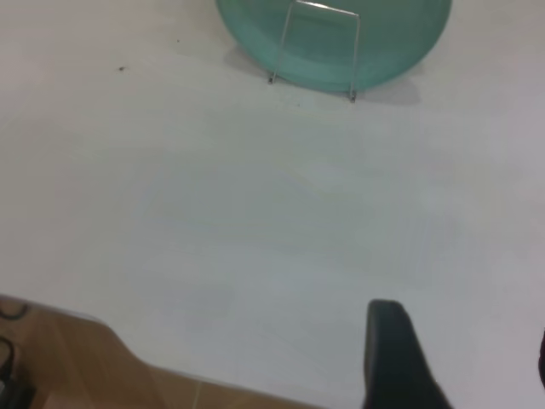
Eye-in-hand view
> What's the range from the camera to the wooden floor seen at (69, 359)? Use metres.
0.413 m
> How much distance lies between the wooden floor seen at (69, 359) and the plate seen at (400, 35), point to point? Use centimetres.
40.5 cm
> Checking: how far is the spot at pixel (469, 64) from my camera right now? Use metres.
0.544 m
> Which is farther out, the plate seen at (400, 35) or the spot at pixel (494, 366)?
the plate seen at (400, 35)
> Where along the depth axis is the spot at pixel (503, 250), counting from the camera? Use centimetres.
45.2 cm
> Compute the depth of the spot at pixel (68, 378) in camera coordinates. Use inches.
16.6 in
